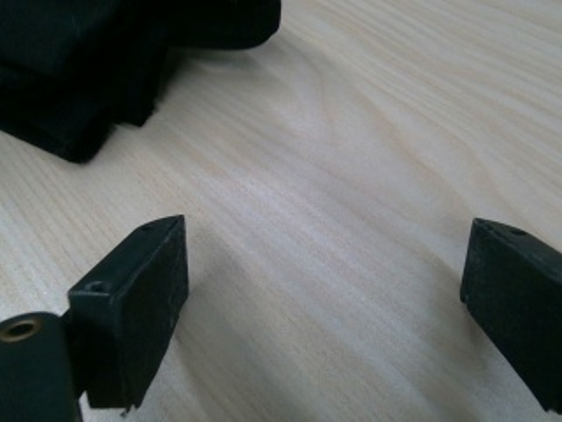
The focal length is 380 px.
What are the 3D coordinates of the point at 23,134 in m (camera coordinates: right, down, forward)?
(-0.085, -0.025, 0.127)

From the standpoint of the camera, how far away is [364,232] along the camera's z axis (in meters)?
0.114

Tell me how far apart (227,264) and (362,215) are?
0.142 feet

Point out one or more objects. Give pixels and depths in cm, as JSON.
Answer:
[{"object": "black mass", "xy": [48, 71], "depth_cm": 11.6}]

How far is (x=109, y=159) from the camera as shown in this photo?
0.128 metres

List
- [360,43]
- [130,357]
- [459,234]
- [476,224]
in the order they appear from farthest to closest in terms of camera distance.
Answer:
[360,43] → [459,234] → [476,224] → [130,357]

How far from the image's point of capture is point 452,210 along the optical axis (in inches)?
4.62

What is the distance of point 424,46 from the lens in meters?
0.155

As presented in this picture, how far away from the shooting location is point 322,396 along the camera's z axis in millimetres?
92

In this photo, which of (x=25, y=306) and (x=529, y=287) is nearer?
(x=529, y=287)

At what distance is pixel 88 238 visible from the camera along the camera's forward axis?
0.374 ft

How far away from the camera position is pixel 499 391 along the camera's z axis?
0.092m

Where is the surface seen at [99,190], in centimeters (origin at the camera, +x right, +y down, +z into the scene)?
(-5.8, -0.6, 12.2)

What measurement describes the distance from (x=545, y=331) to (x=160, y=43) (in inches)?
5.40

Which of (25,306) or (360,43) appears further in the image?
(360,43)

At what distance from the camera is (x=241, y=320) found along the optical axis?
4.00 inches

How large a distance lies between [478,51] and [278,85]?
0.083m

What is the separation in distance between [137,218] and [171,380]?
0.048 m
